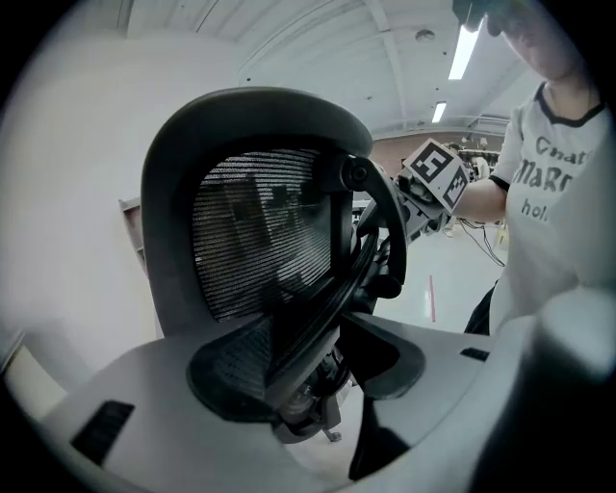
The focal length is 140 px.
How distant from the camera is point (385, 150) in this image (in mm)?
4349

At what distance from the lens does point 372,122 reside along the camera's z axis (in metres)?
3.422
